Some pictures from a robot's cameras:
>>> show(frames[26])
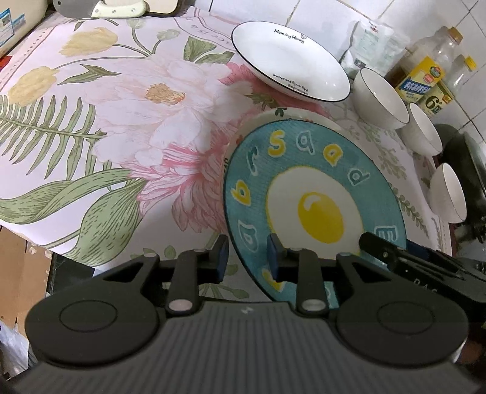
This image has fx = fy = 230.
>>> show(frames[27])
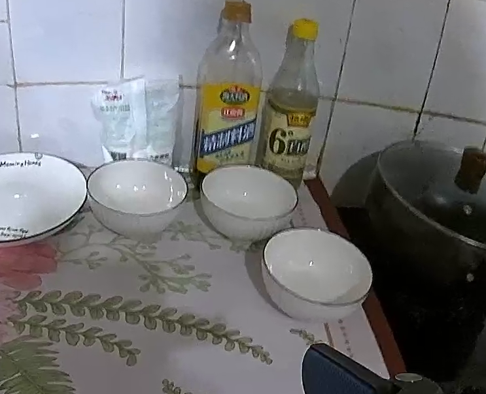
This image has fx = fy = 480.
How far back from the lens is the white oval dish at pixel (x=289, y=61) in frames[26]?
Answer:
In camera coordinates, the white oval dish at pixel (x=289, y=61) in frames[26] has a depth of 0.334 m.
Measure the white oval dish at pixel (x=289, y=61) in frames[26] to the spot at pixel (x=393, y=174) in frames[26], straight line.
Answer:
A straight line from the white oval dish at pixel (x=289, y=61) in frames[26] to the spot at pixel (x=393, y=174) in frames[26] would be 0.244 m long.
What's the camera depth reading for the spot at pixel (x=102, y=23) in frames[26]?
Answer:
In camera coordinates, the spot at pixel (x=102, y=23) in frames[26] has a depth of 0.259 m.
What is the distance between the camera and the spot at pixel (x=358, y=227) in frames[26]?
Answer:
The spot at pixel (x=358, y=227) in frames[26] is at a depth of 0.190 m.
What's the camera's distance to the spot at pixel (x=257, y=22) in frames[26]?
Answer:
The spot at pixel (x=257, y=22) in frames[26] appears at a camera distance of 0.333 m.
